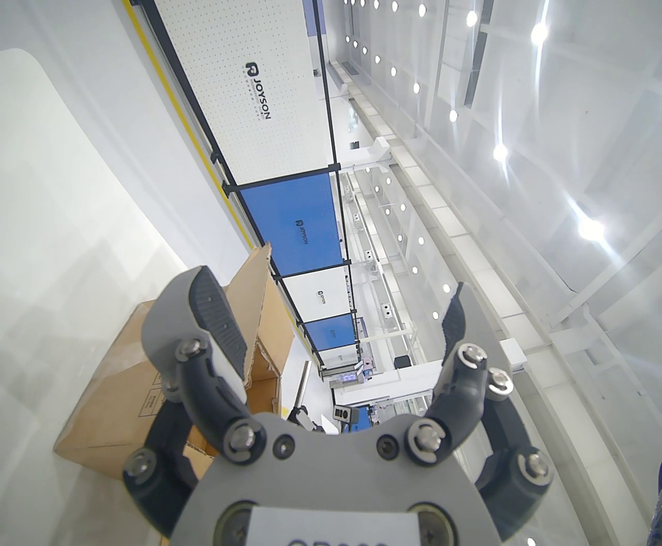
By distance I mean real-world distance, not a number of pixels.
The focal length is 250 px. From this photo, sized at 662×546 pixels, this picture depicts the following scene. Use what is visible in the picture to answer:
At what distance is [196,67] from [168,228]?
1.246 meters

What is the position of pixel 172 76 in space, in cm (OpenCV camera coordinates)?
(-126.6, -150.0, 177.6)

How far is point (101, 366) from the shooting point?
0.325 metres

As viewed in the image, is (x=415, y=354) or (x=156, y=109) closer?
(x=156, y=109)

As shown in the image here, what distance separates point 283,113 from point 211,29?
703 mm

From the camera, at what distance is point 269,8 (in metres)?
1.520

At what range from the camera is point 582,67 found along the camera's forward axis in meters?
4.612

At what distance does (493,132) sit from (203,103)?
27.612 ft

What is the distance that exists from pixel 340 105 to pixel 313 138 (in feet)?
35.308

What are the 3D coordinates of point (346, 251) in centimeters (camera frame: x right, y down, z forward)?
(12.6, -29.9, 340.1)

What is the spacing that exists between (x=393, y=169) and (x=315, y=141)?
972.0 cm

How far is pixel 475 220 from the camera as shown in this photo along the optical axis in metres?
8.524

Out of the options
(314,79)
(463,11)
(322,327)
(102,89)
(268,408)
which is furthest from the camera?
(463,11)

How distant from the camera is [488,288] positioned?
7689 mm

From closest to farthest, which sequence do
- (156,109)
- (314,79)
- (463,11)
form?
1. (156,109)
2. (314,79)
3. (463,11)

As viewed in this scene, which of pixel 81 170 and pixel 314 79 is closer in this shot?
pixel 81 170

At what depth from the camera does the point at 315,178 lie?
251.9 cm

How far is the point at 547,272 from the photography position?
6.738 metres

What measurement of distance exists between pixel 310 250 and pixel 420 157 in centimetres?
915.7

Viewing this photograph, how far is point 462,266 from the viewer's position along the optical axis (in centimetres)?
866.8

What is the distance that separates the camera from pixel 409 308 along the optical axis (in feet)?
31.417

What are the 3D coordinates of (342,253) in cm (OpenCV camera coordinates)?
(7.0, -26.5, 341.7)

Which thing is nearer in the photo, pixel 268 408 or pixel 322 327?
pixel 268 408
